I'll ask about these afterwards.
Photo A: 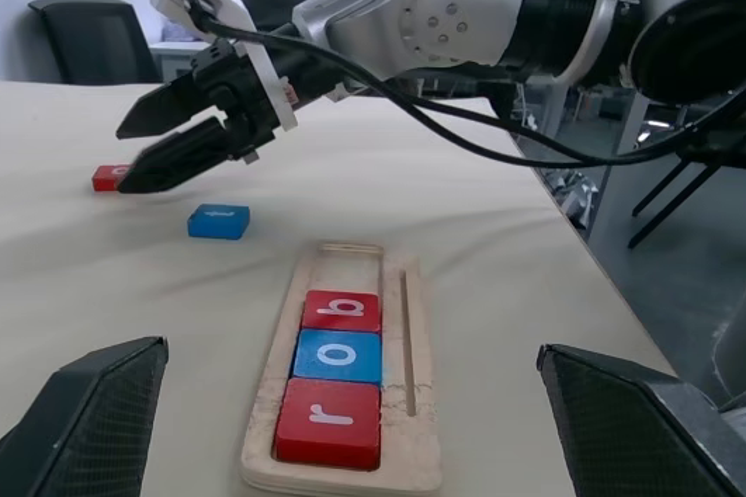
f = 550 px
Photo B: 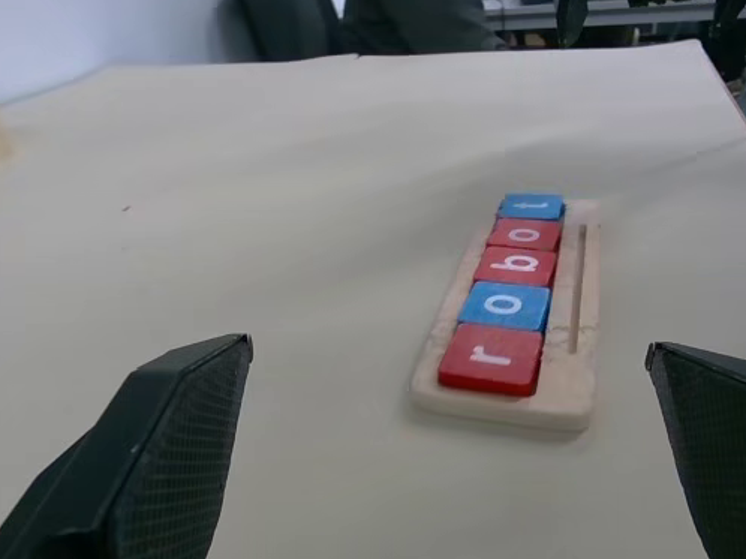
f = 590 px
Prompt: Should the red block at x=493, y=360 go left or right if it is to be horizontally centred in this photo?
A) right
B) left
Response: B) left

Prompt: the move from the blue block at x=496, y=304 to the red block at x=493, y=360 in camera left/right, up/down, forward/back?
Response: left by 0.005 m, then down by 0.019 m, then back by 0.028 m

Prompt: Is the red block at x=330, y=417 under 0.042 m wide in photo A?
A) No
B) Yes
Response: B) Yes

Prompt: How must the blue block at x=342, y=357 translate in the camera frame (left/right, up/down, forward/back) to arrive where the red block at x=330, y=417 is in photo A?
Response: left by 0.005 m, then down by 0.017 m, then back by 0.026 m

